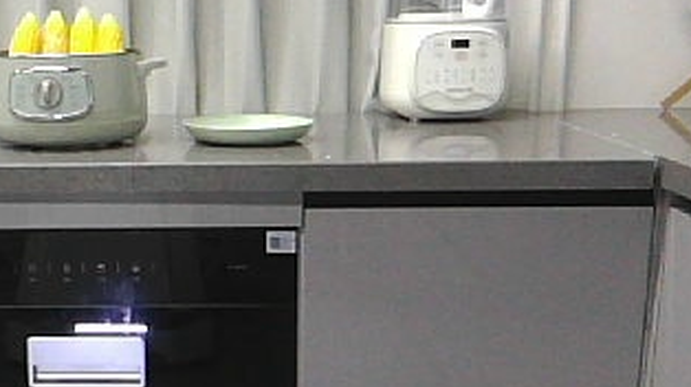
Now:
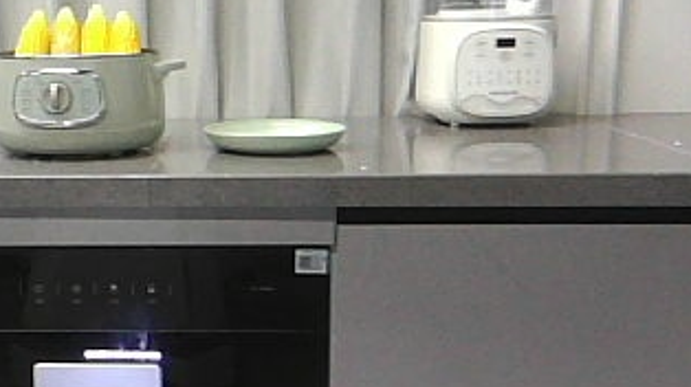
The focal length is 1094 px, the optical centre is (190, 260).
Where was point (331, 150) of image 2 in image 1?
[299, 142]
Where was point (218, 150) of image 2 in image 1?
[197, 142]
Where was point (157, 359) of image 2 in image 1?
[141, 332]
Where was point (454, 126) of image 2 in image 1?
[414, 121]
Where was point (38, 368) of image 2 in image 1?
[31, 341]
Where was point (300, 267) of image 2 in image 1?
[271, 247]
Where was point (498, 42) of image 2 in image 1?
[454, 43]
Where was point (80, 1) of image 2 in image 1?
[67, 3]
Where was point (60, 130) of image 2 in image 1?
[51, 123]
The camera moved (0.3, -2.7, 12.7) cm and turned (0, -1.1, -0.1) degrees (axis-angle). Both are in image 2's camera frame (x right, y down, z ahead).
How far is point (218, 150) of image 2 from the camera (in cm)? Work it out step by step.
Match in image 1: (197, 142)
Lens distortion: small
Corrected for the turn = (197, 142) rotated by (0, 1.1, 0.1) degrees = (218, 142)
Parallax in y = 142 - 150 = -8 px, too small to triangulate
Estimated depth ≈ 152.1 cm
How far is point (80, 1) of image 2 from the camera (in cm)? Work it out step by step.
Match in image 1: (67, 3)
Lens distortion: small
Corrected for the turn = (67, 3) rotated by (0, 1.1, 0.1) degrees = (89, 3)
Parallax in x = 89 - 80 = 9 px, too small to triangulate
Estimated depth ≈ 190.5 cm
